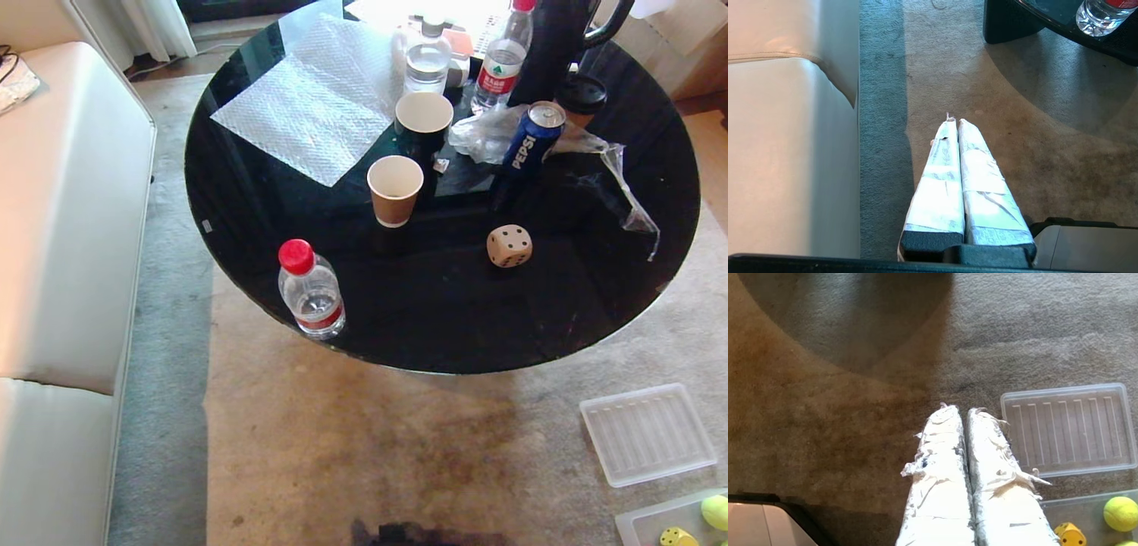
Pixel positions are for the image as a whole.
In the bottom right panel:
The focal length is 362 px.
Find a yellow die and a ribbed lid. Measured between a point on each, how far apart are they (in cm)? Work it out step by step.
Yellow die: at (1070, 539), depth: about 66.5 cm
Ribbed lid: at (1069, 428), depth: about 74.5 cm
Offset in the image plane: about 20.9 cm
Depth offset = 74.5 - 66.5 = 8.0 cm
Total distance = sqrt(offset in the image plane^2 + depth offset^2) = sqrt(20.9^2 + 8.0^2) = 22.4 cm
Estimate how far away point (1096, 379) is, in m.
0.76
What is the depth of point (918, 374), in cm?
76.4
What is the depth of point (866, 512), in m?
0.72
